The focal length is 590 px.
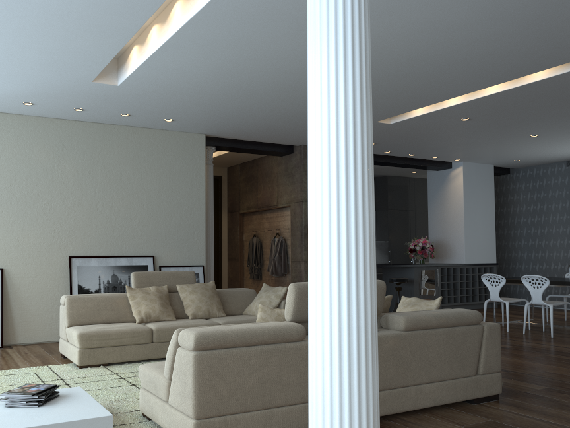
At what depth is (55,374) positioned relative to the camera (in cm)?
546

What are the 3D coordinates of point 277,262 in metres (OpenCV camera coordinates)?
(-0.14, 0.87, 10.48)

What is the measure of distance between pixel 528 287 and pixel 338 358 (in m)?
7.57

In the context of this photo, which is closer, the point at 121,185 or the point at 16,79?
the point at 16,79

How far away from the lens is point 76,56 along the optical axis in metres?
5.47

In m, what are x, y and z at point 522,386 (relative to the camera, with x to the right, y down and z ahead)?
(2.01, 1.46, 4.96)

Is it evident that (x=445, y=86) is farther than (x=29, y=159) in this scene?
No

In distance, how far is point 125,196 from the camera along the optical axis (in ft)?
27.2

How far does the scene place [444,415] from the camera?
4071 millimetres

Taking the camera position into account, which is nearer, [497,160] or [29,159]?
[29,159]

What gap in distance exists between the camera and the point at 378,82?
6413 millimetres

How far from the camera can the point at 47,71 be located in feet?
19.4

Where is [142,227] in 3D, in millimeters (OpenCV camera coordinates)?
(-2057, 195, 8382)

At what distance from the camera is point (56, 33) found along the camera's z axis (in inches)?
193

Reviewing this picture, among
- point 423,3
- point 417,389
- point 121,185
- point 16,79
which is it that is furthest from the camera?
point 121,185

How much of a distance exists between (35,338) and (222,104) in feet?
12.8

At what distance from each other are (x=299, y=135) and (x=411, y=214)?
586 centimetres

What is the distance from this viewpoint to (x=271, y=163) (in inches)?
426

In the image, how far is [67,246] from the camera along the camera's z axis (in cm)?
783

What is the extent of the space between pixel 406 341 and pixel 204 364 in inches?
59.3

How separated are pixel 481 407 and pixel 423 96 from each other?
3.92 meters

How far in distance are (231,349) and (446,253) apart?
959 centimetres

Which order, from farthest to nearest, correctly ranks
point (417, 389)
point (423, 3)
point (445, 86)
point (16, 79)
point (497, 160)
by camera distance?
point (497, 160), point (445, 86), point (16, 79), point (423, 3), point (417, 389)
